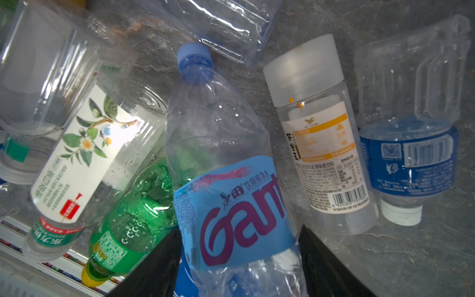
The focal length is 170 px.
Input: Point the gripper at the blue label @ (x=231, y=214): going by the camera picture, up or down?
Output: Up.
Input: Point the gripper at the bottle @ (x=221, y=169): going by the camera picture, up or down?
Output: Up.
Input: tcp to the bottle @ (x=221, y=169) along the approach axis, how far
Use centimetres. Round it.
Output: About 2 cm.
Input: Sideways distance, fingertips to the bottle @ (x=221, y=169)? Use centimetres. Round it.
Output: Left: 1 cm.
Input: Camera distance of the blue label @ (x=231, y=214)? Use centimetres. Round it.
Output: About 8 cm.
